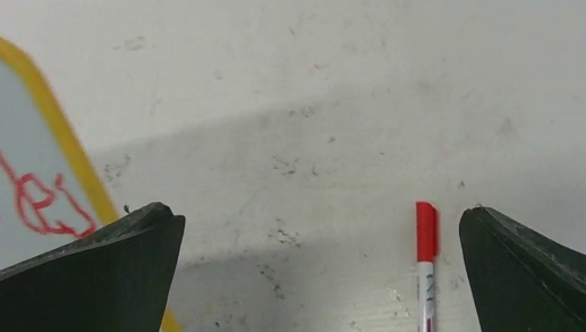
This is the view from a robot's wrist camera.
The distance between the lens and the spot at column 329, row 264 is 34.7 cm.
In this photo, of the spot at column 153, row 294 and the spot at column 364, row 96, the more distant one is the spot at column 364, row 96.
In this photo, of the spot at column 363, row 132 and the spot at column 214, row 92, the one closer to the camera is the spot at column 363, row 132.
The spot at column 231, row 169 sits 40.6 cm from the camera.
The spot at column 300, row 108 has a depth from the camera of 40.6 cm.
